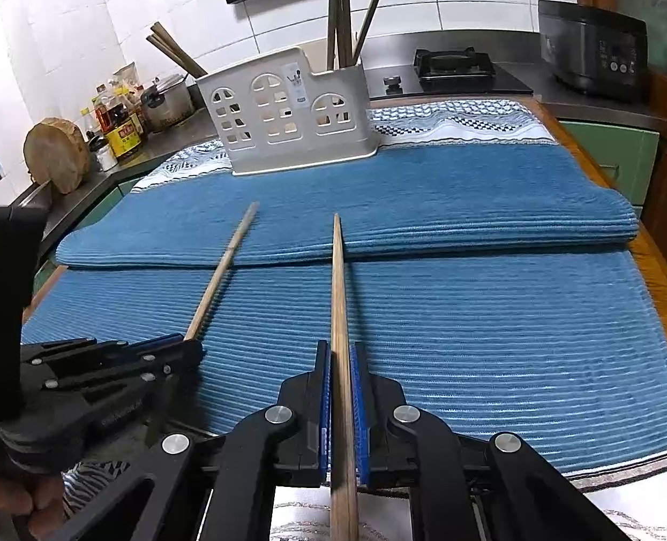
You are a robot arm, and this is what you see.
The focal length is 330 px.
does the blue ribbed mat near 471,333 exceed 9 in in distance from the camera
no
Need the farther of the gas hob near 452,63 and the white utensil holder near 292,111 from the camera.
the gas hob
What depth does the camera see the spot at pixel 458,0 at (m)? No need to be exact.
approximately 0.74 m
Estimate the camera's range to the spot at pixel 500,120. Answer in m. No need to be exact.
approximately 0.37 m
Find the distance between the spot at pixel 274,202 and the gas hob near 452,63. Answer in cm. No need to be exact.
approximately 69 cm
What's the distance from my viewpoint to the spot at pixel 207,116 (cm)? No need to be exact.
approximately 100 cm
